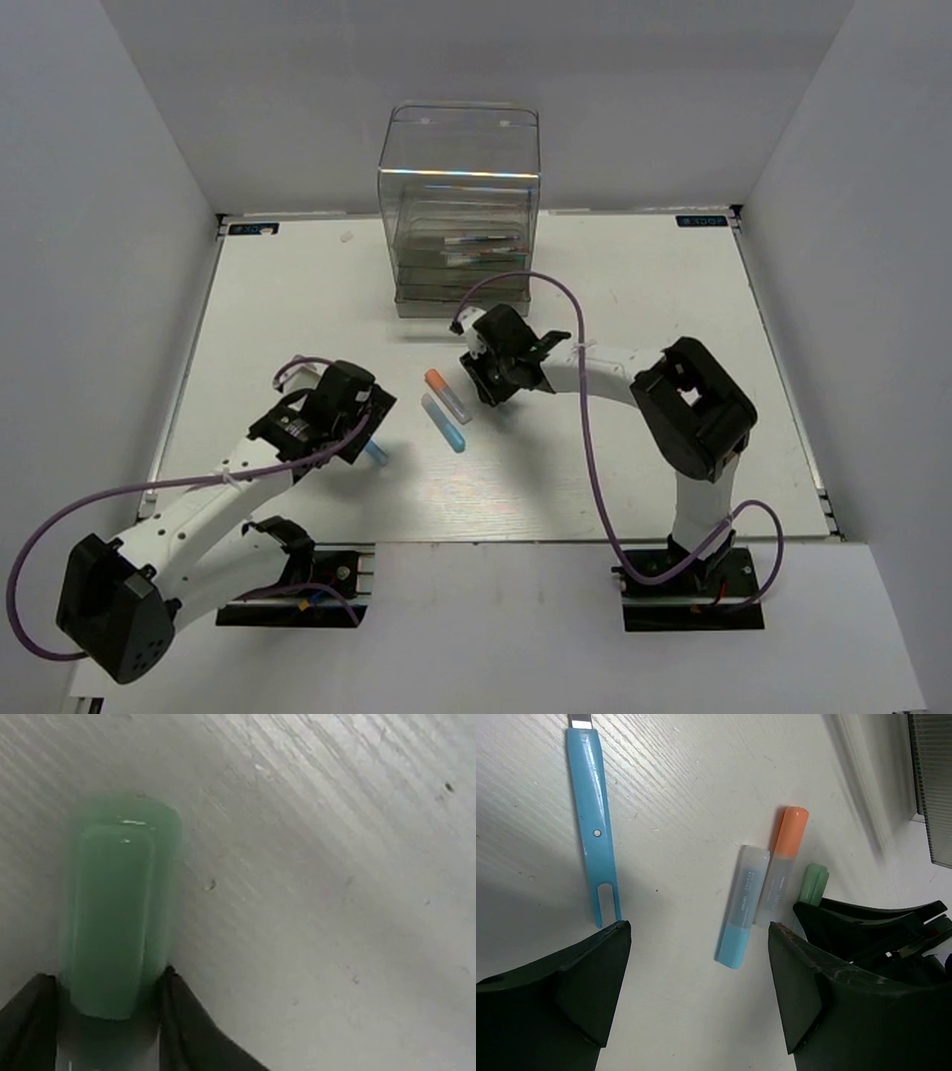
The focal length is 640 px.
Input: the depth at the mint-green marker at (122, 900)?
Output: 12.8 cm
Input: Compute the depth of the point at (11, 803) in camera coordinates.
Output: 13.4 cm
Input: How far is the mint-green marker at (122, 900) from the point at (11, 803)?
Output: 3.4 cm
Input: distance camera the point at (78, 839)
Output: 12.4 cm
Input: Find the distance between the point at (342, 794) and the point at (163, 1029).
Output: 6.3 cm
